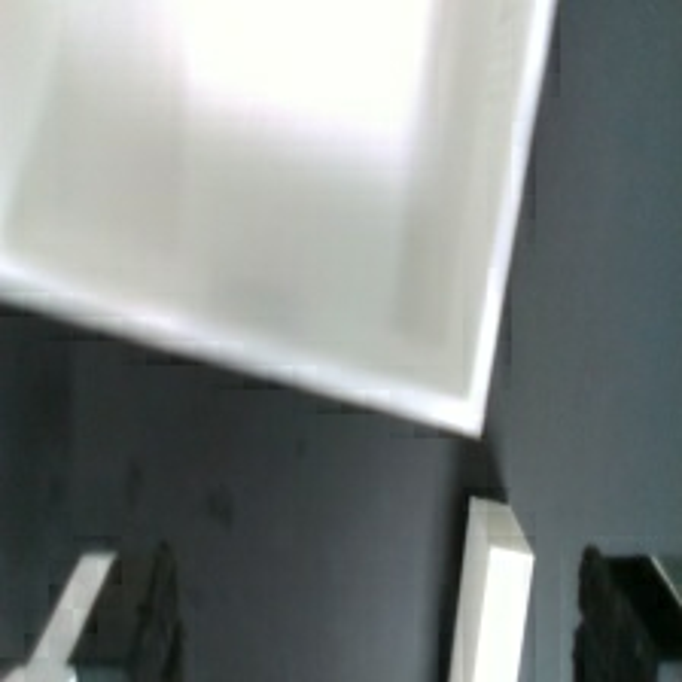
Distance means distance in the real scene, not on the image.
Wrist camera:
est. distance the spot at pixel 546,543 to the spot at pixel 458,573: 4.7 centimeters
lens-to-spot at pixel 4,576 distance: 24.4 centimeters
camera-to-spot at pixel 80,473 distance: 23.8 centimeters
